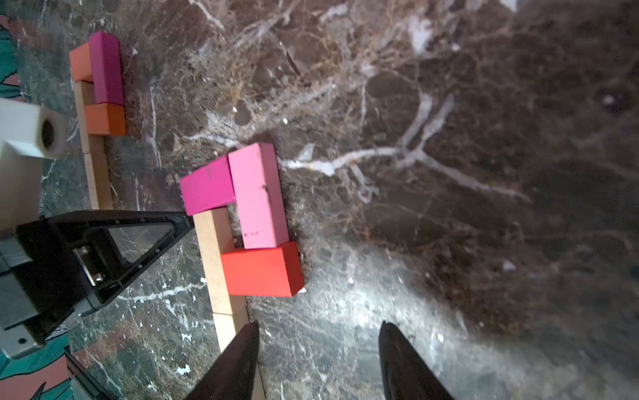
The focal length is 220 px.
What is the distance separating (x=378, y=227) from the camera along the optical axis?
119 millimetres

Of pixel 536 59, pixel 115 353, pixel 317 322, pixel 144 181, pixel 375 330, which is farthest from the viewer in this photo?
pixel 115 353

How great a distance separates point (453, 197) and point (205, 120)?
179mm

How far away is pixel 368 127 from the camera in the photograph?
0.116m

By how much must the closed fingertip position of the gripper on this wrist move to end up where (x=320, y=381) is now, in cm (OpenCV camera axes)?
(0.2, 6.1, 5.7)

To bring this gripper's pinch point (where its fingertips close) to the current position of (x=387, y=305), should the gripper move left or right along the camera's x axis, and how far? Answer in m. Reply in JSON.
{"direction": "right", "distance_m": 0.038}

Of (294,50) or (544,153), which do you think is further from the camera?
(294,50)

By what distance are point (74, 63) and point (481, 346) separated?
43.7cm

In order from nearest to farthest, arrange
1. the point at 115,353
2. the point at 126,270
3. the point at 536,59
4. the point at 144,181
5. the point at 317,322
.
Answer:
1. the point at 536,59
2. the point at 317,322
3. the point at 126,270
4. the point at 144,181
5. the point at 115,353

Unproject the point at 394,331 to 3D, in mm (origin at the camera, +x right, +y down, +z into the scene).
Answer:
(30, 45, 86)

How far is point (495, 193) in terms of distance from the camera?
0.093 meters

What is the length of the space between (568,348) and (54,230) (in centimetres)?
27.8

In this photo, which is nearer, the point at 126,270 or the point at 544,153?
the point at 544,153

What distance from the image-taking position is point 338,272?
135 mm

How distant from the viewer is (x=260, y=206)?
13.9 centimetres

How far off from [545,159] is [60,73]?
536 mm

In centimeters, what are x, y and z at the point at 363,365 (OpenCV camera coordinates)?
(2.8, 8.9, 13.4)

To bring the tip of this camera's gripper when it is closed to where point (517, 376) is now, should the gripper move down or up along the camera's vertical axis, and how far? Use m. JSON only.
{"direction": "down", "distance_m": 0.018}

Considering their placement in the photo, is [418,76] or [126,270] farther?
[126,270]

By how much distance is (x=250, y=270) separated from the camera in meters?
0.151

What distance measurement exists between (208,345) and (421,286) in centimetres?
20.9

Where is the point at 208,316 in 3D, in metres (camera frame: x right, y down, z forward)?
(-0.102, 0.097, 0.210)

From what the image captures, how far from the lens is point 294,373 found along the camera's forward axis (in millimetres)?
163

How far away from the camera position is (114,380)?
0.370 meters

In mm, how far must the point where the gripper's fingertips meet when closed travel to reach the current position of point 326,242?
51

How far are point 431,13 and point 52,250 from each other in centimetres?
24.9

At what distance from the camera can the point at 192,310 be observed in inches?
8.79
